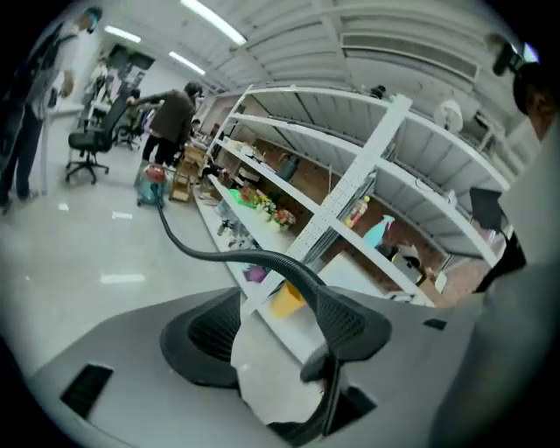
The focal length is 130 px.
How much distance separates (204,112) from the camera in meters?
4.020

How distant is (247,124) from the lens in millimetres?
1639

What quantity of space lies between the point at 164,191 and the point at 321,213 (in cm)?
224.9

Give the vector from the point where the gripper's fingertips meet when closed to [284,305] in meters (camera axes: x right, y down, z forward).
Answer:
(0.016, 0.541, 0.761)

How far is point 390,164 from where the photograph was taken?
1.838 ft

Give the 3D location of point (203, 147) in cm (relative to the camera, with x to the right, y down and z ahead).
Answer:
(-175.2, -172.0, 248.6)

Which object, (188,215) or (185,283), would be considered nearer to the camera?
(185,283)

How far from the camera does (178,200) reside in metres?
1.677

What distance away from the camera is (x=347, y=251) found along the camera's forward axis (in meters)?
1.242

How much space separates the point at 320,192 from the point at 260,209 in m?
0.713

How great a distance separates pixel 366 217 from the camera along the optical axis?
3.864 feet

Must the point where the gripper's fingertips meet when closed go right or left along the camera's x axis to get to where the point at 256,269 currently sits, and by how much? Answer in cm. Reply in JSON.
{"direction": "left", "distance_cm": 24.8}

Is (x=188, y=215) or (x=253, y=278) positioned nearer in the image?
(x=253, y=278)

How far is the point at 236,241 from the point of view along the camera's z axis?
1234 mm

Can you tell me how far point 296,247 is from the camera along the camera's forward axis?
81.3 cm

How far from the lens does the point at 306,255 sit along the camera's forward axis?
814 mm

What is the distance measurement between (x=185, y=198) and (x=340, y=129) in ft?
7.337

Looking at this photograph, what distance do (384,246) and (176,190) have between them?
7.629 ft

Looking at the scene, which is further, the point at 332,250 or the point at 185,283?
the point at 332,250

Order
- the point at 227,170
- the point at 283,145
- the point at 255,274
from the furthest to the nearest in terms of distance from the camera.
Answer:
the point at 227,170 → the point at 283,145 → the point at 255,274

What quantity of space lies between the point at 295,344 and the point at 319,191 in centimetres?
148.9

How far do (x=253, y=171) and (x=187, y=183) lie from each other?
1.278 meters

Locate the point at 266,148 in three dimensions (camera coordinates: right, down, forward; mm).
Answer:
(-247, -1239, 1991)

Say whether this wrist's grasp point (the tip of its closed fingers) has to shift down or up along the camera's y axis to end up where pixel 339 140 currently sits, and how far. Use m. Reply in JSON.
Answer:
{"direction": "up", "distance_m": 0.578}

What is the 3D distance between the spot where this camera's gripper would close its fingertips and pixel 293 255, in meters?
0.733

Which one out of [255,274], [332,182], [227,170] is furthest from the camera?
[227,170]

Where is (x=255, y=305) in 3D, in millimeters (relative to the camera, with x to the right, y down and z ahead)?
(-213, 661, 960)
